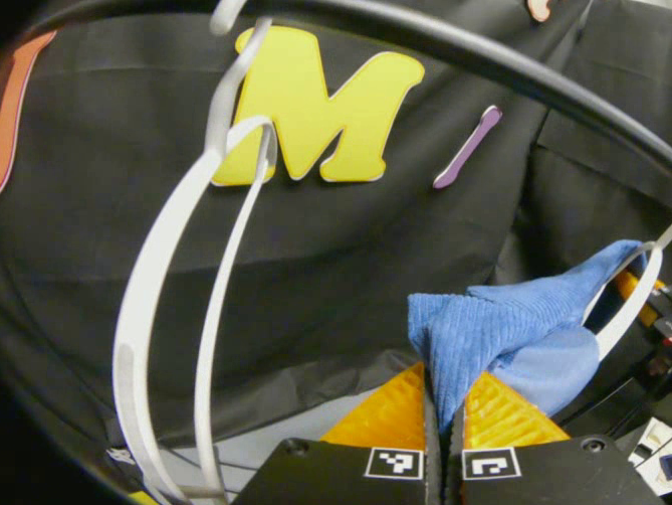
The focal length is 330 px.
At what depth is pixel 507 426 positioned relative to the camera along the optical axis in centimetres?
8.0

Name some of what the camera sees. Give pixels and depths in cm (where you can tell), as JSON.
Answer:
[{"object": "blue ribbed garment", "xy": [509, 333]}, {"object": "pale floor strip", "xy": [255, 446]}, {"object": "black rail", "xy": [449, 46], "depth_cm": 8.6}, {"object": "empty white hanger", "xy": [178, 278]}]

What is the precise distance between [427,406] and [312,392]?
114.8cm

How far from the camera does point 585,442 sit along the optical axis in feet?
0.175

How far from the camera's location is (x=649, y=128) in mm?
450

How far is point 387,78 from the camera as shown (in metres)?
0.470

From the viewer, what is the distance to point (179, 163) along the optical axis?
41.6cm

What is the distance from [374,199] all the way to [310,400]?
908mm

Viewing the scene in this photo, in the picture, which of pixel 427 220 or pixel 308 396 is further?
pixel 308 396

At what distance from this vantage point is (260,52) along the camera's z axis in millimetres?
367

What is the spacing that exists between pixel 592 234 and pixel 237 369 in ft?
3.548

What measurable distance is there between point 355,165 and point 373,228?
18.5 centimetres

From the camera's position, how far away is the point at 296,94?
0.432m

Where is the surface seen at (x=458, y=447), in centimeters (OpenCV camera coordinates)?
(2.9, 6.6, 7.4)

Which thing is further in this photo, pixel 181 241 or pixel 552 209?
pixel 552 209

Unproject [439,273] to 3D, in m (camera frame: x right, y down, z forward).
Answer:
(0.316, 0.075, 0.954)

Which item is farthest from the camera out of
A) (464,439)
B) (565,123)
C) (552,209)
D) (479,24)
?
(552,209)

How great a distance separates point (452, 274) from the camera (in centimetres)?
97.0
